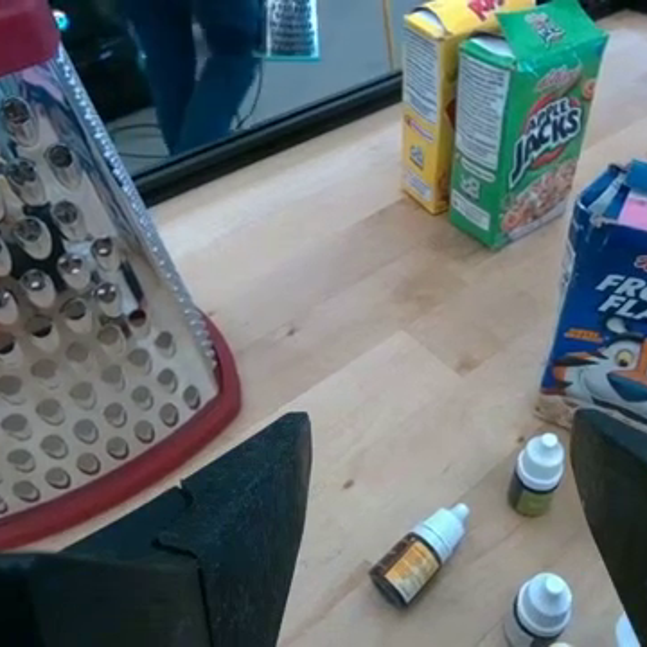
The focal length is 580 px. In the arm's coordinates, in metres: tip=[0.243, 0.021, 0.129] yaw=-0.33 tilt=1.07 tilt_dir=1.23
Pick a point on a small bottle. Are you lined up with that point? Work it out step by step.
Small bottle: at (417, 556)
Spot straight below the gripper: (406, 636)
Offset right in the image: about 0.005 m
Offset up in the image: about 0.024 m
Image right, in the arm's axes = (cos(yaw), sin(yaw)) = (cos(-0.33), sin(-0.33)) = (0.946, -0.324)
Image up, in the arm's axes = (-sin(yaw), cos(yaw)) = (0.324, 0.946)
Move = offset right * image right + offset up * image up = 0.005 * (0.946, -0.324) + 0.024 * (0.324, 0.946) = (0.013, 0.021) m
New position = tip + move = (0.243, 0.021) + (0.013, 0.021) = (0.256, 0.042) m
Distance to move = sqrt(0.013^2 + 0.021^2) = 0.025 m
Lined up (within 0.02 m)? 0.025 >= 0.02, so no
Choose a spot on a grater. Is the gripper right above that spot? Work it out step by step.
Grater: at (22, 378)
Spot straight below the gripper: (406, 636)
Offset right in the image: about -0.142 m
Offset up in the image: about 0.070 m
Image right, in the arm's axes = (cos(yaw), sin(yaw)) = (cos(-0.33), sin(-0.33)) = (0.946, -0.324)
Image up, in the arm's axes = (-sin(yaw), cos(yaw)) = (0.324, 0.946)
Move = offset right * image right + offset up * image up = -0.142 * (0.946, -0.324) + 0.070 * (0.324, 0.946) = (-0.112, 0.112) m
New position = tip + move = (0.243, 0.021) + (-0.112, 0.112) = (0.131, 0.133) m
Distance to move = sqrt((-0.112)^2 + 0.112^2) = 0.158 m
Lined up (within 0.02 m)? 0.158 >= 0.02, so no
